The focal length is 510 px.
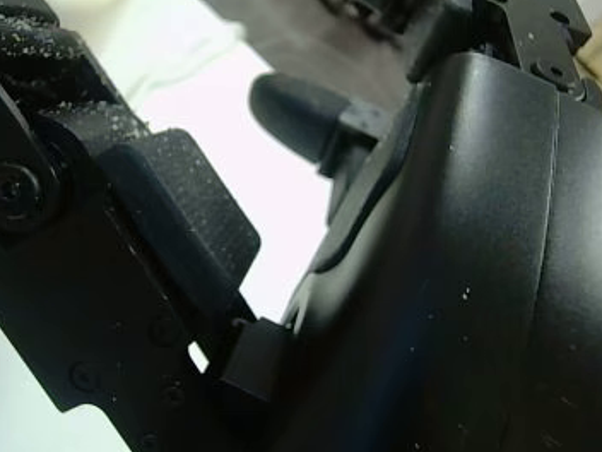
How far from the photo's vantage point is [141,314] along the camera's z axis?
6.7cm

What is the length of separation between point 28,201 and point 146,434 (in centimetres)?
3.4

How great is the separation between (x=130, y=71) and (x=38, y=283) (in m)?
0.422

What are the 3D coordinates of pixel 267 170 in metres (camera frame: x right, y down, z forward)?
(-0.030, -0.051, 0.464)

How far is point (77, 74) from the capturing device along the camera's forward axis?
0.076 metres

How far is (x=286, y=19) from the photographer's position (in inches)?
104.61

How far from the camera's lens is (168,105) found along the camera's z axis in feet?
1.448

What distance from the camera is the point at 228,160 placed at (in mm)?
444

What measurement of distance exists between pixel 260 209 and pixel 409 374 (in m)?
0.382

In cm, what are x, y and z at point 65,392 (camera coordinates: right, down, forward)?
(-3.2, 2.3, 7.2)

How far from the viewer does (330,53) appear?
2.710m

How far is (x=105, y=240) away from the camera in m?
0.065

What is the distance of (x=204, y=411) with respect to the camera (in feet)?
0.229

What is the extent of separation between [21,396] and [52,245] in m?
0.207

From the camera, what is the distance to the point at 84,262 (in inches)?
2.61

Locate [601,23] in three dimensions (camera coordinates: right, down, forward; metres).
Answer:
(1.624, -1.095, 2.711)

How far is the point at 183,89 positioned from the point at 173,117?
4.3cm
